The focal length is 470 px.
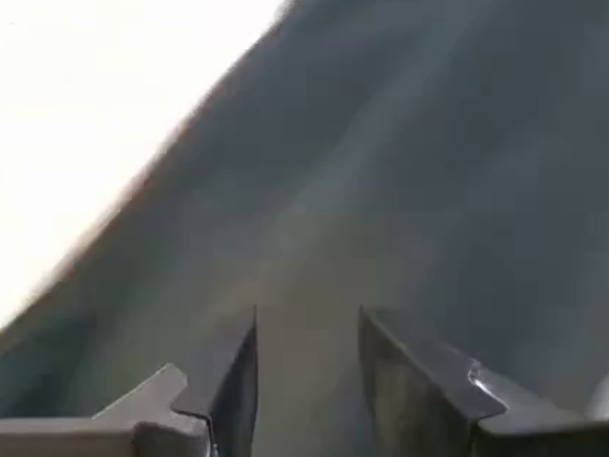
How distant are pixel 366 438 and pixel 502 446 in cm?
12.7

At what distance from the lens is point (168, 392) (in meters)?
0.063

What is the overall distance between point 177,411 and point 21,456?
26 millimetres

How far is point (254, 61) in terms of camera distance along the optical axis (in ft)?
0.858

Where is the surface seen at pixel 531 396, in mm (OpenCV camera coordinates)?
(31, 23, 66)

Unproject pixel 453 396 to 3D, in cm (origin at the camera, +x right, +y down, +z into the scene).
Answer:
(2.0, 2.3, 6.5)

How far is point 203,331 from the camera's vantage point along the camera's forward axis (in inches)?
8.03

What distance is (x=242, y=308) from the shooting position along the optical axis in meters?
0.203

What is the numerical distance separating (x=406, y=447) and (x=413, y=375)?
14 millimetres

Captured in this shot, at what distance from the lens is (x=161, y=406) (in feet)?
0.194

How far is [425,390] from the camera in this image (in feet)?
0.233

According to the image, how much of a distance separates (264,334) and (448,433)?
0.444 feet

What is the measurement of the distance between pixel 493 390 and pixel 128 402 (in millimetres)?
51

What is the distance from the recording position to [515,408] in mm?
62

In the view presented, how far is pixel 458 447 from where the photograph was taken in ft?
0.204

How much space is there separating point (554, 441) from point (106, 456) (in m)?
0.040

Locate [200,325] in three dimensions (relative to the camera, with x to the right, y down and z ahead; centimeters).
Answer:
(-4.7, 4.4, 20.6)

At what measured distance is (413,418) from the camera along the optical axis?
75mm
